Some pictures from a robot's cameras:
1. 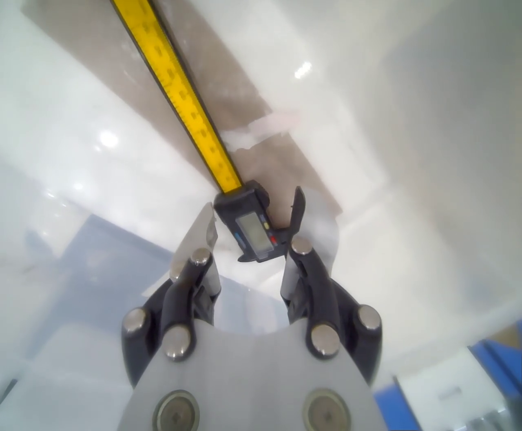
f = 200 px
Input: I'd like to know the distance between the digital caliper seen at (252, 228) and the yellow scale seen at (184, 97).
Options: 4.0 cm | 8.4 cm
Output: 8.4 cm
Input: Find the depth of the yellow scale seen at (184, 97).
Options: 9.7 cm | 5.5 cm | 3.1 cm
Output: 9.7 cm
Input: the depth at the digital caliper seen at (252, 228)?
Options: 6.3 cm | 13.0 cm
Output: 13.0 cm
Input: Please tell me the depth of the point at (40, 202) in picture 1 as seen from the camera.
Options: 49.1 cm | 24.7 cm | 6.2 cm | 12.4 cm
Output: 12.4 cm
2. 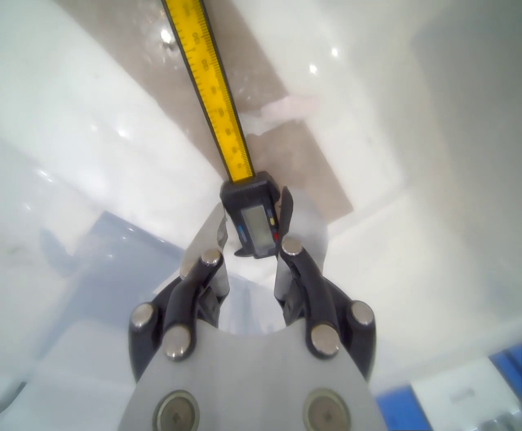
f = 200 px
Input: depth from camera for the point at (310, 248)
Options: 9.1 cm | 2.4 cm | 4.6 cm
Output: 9.1 cm
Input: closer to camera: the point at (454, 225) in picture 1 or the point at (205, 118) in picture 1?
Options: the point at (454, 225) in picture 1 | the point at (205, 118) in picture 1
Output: the point at (205, 118) in picture 1
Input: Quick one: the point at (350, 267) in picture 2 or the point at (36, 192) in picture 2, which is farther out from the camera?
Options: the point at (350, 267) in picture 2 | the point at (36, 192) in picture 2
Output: the point at (350, 267) in picture 2
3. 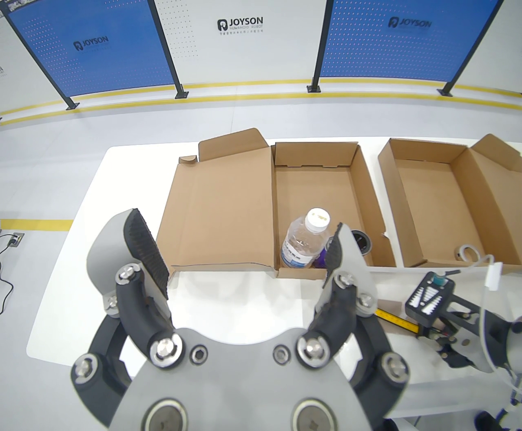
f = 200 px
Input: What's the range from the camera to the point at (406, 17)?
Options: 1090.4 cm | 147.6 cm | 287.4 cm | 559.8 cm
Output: 147.6 cm
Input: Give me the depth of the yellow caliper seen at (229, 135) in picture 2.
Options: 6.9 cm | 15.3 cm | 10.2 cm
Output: 10.2 cm
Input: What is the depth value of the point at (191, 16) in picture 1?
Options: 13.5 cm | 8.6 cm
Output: 8.6 cm
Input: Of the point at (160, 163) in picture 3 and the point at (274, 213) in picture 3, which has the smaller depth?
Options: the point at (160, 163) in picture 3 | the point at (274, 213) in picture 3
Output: the point at (274, 213) in picture 3
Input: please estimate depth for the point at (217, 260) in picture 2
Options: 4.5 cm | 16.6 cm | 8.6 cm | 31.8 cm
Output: 8.6 cm
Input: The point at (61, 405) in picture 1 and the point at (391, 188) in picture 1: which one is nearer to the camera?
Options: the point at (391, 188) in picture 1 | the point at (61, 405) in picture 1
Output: the point at (391, 188) in picture 1
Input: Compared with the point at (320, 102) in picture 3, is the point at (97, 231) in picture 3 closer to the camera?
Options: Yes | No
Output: Yes
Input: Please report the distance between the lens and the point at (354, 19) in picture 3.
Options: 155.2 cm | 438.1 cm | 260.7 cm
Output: 155.2 cm
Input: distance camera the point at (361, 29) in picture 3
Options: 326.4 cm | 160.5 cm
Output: 160.5 cm
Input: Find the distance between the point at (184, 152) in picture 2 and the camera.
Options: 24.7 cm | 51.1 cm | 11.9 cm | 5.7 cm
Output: 11.9 cm
